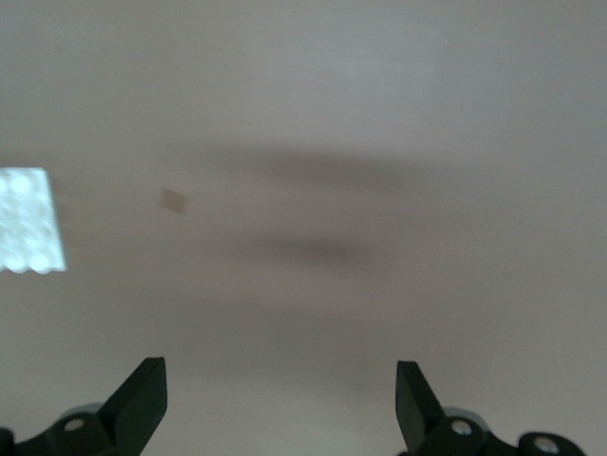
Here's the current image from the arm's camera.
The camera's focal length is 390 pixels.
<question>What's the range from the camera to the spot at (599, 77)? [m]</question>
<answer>0.383</answer>
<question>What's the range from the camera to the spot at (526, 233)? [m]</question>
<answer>0.436</answer>
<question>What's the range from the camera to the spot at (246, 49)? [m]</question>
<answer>0.407</answer>
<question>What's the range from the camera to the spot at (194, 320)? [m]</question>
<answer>0.508</answer>
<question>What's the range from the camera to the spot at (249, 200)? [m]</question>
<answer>0.454</answer>
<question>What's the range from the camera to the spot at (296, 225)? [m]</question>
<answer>0.458</answer>
